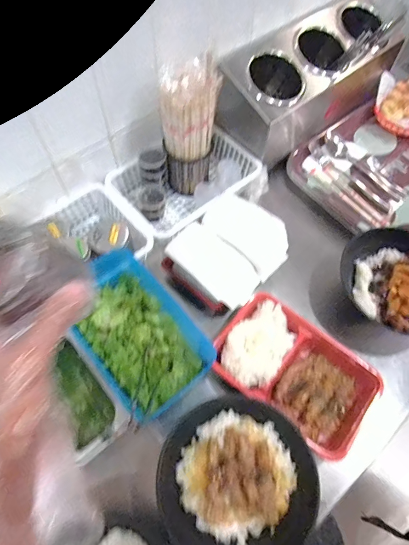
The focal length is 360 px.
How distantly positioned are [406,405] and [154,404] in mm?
1206

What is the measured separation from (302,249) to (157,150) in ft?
1.003

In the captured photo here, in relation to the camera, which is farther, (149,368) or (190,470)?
(149,368)

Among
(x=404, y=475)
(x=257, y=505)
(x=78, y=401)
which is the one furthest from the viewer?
(x=404, y=475)

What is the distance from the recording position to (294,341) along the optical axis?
0.516 m

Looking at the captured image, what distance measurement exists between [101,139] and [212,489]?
0.521 m

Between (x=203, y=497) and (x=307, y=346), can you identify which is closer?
(x=203, y=497)

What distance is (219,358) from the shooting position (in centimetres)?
51.4

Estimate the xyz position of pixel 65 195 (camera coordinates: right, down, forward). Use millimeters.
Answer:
(-232, -129, 603)

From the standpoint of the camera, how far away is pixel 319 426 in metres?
0.492

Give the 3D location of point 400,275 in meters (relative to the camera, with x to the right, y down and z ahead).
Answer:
(0.306, 0.005, 0.563)

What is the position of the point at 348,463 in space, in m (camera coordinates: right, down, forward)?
(0.530, 0.705, 1.333)

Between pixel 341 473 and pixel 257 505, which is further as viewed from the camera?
pixel 341 473

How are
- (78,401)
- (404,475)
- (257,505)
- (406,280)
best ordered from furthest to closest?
(404,475), (406,280), (78,401), (257,505)

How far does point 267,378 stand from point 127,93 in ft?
1.516

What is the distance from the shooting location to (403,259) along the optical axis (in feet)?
1.855

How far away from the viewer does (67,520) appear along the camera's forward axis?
0.423 meters

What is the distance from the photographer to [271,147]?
2.157 feet

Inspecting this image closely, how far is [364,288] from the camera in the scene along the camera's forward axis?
22.24 inches

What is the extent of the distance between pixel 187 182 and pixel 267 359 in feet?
1.109

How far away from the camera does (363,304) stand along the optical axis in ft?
1.796

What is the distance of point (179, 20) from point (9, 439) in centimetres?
56.4

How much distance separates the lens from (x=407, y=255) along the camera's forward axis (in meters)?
0.587
